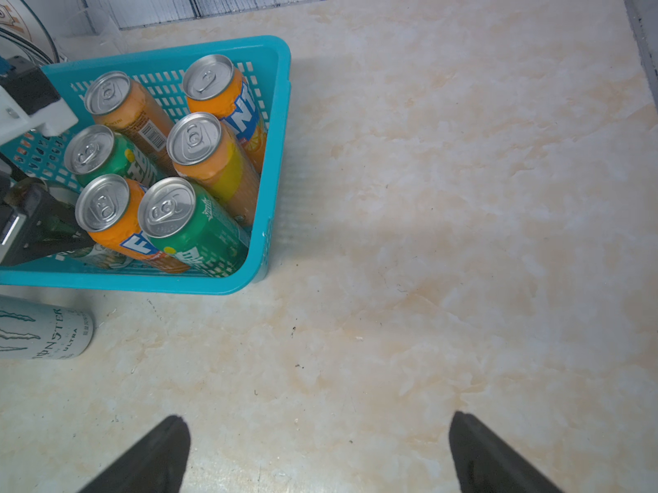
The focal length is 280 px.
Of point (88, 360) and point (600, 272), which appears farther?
point (88, 360)

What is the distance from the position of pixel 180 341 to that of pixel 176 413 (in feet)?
0.231

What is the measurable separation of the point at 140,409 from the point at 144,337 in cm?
7.4

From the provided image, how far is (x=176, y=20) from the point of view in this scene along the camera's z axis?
1.640 feet

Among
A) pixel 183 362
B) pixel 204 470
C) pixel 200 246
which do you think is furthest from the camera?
pixel 183 362

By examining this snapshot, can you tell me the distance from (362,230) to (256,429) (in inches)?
8.88

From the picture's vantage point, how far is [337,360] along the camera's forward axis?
27.9 centimetres

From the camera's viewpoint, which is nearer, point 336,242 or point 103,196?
point 103,196

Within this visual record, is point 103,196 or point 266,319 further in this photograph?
point 266,319

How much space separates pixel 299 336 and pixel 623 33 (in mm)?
501

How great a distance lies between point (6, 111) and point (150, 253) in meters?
0.140

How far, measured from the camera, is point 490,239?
29.6 cm

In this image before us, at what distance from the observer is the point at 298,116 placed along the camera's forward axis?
385 mm

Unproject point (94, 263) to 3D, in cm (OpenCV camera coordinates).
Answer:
(-26.5, 1.8, 30.3)

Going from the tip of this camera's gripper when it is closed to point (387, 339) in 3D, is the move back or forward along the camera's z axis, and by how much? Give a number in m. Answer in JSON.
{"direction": "forward", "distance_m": 0.187}

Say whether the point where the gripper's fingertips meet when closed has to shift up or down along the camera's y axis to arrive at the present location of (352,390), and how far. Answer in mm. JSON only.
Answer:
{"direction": "down", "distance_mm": 78}

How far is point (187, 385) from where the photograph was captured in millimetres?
294

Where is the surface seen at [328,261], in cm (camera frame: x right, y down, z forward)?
(-0.1, 1.7, 31.4)

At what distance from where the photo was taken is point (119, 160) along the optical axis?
26.5 centimetres

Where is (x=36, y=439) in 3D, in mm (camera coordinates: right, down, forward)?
(-343, 211, 301)

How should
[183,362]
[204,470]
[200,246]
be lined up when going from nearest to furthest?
[200,246], [204,470], [183,362]

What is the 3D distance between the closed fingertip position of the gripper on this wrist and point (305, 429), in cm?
20.7

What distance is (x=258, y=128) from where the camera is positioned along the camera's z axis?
0.310m

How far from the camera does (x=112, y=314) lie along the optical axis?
336 millimetres

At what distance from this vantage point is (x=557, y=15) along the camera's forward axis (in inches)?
14.63

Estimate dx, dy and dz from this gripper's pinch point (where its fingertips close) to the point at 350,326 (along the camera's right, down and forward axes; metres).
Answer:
(0.024, 0.024, 0.195)

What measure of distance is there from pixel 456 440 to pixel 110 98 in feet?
1.274
